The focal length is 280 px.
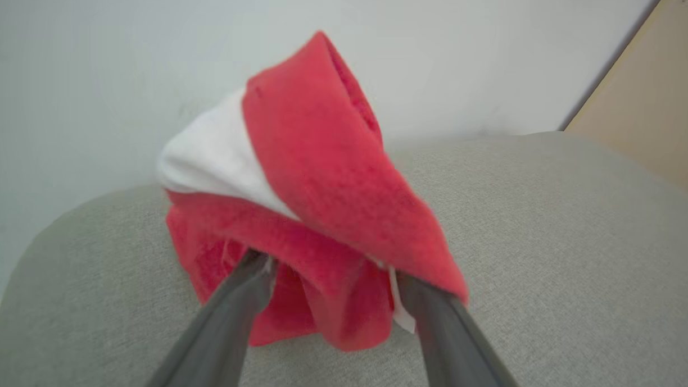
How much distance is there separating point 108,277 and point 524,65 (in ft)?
2.216

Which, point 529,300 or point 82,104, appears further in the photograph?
point 82,104

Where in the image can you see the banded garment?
[318, 174]

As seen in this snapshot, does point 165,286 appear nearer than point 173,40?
Yes

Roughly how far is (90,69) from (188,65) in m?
0.087

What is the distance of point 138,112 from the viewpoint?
0.295 meters

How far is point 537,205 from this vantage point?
0.959 ft

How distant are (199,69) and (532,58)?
1.862 feet

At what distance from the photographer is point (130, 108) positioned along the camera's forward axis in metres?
0.290

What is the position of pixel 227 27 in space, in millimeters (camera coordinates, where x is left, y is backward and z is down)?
(119, -288, -171)

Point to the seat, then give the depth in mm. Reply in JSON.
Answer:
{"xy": [543, 224], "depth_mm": 264}

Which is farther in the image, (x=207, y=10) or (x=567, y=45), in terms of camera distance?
(x=567, y=45)

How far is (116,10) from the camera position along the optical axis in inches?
9.41

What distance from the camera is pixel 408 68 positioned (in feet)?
1.378

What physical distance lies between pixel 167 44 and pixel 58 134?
149 mm

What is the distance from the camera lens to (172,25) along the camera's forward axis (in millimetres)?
266

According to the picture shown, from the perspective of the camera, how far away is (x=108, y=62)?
0.257 meters

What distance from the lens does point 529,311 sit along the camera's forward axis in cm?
18.0

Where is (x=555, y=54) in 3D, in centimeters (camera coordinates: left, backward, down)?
(-41.9, -54.9, -27.6)
